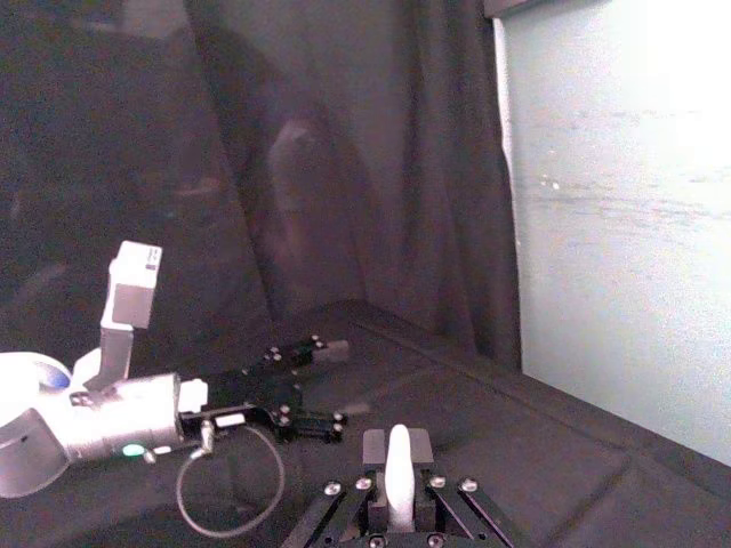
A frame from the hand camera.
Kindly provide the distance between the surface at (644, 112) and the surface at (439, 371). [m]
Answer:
about 0.470 meters
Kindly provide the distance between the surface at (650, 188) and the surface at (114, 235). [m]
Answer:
about 0.824 meters
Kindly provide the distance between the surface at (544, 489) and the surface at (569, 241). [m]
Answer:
about 0.521 meters
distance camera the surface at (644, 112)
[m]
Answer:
about 0.635 meters
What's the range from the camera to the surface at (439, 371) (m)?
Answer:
about 0.595 meters
